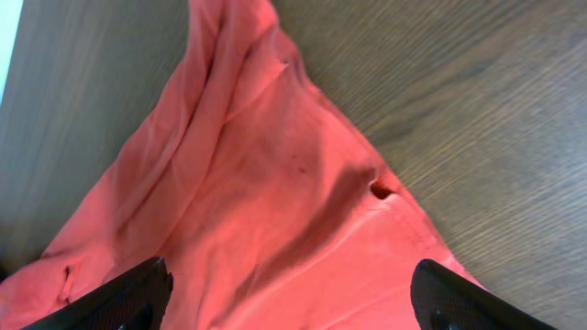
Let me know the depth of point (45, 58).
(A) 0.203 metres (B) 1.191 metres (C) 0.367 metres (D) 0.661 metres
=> C
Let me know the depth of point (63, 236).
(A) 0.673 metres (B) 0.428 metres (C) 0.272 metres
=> B
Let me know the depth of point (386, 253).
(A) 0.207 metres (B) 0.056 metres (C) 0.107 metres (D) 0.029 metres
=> A
